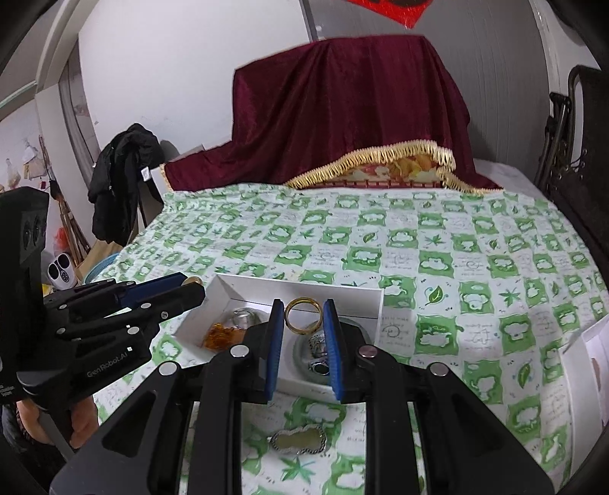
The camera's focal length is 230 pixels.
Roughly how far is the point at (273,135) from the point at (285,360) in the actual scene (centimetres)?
about 39 cm
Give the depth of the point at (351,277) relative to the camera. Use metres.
about 0.27 m
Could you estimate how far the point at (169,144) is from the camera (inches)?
about 36 in
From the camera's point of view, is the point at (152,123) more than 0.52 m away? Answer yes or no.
yes
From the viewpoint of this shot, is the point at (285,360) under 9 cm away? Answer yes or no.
no
